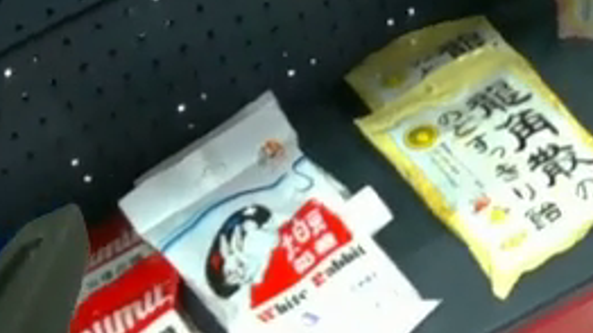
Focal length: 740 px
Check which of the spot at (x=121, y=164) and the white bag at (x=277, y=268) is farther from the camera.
The spot at (x=121, y=164).
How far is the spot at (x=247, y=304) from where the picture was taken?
Around 49.9 centimetres.
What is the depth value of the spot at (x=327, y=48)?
Around 64.7 centimetres.
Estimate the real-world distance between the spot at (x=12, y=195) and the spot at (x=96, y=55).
Around 13.6 centimetres.
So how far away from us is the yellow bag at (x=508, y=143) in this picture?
Around 54.8 centimetres.
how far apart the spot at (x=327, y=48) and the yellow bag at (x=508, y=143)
Around 18.1 centimetres.
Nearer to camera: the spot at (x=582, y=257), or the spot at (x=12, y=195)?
The spot at (x=582, y=257).
